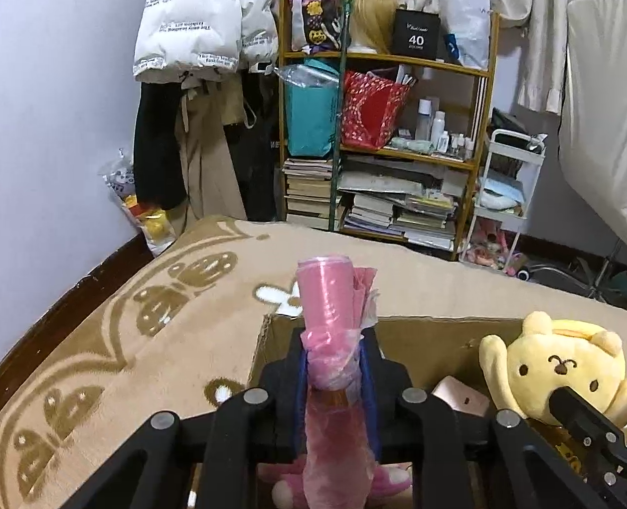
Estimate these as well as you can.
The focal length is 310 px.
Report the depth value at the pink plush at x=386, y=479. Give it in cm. 15.7
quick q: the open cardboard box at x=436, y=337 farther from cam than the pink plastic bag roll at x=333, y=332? Yes
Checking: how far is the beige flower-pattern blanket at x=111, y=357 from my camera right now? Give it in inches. 12.2
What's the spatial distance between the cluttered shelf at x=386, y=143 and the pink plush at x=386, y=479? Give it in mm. 998
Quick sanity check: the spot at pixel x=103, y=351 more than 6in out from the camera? Yes
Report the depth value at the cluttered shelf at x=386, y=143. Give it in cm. 98.0
